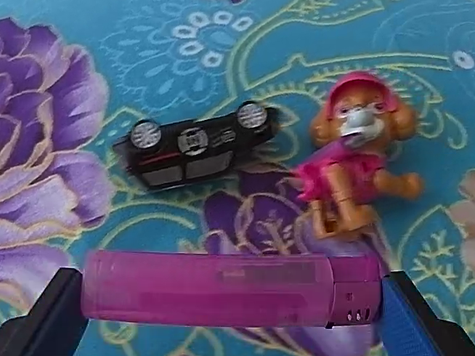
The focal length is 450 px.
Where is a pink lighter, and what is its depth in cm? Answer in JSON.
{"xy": [231, 290], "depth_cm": 10.5}
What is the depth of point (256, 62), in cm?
23.6
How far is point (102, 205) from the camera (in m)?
0.189
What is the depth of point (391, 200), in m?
0.197
